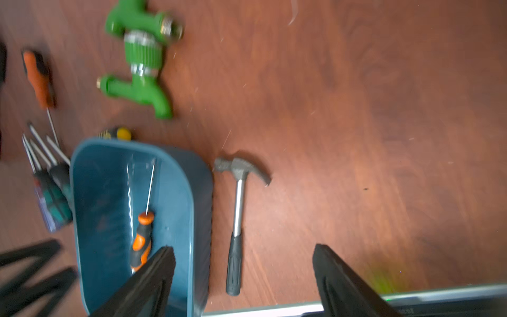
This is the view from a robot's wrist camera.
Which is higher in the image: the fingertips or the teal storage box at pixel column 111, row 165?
the teal storage box at pixel column 111, row 165
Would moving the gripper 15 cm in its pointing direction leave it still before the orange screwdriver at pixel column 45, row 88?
yep
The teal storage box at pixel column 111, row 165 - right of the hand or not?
nope
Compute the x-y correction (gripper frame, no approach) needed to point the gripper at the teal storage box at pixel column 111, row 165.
left by 185 mm, down by 29 mm
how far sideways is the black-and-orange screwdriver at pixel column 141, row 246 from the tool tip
left by 148 mm
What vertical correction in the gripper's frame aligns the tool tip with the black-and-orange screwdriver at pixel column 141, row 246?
down by 124 mm
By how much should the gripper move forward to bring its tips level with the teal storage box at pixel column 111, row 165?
146 mm
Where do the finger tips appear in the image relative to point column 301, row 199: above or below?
below
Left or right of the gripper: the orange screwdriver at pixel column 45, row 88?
left
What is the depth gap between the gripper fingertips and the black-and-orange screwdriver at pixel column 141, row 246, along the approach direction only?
105 mm
